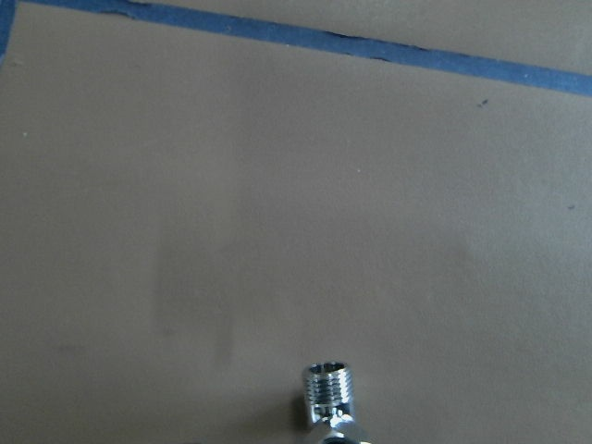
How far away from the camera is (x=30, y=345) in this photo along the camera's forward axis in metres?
0.208

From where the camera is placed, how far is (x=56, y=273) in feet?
0.688

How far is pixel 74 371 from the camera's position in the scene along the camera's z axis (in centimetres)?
20.7

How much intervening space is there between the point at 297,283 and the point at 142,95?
0.120 meters

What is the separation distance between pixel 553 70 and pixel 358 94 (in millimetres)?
96

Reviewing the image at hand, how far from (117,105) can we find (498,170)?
0.189 m

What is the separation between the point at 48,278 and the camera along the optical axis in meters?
0.210

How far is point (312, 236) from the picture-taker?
0.208 meters

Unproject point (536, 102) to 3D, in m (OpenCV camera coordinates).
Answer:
(0.116, -0.058, 0.208)

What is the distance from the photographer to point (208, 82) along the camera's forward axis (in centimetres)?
21.2

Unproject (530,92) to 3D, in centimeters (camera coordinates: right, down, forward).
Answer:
(11.4, -6.3, 20.8)

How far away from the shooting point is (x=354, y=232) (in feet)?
0.681

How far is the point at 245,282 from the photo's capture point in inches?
8.16

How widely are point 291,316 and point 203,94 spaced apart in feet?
0.385

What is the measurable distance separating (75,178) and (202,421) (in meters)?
0.133

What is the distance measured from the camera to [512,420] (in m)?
0.202

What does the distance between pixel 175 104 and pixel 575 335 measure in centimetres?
22.3

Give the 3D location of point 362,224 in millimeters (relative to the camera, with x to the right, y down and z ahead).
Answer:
(32, 2, 207)
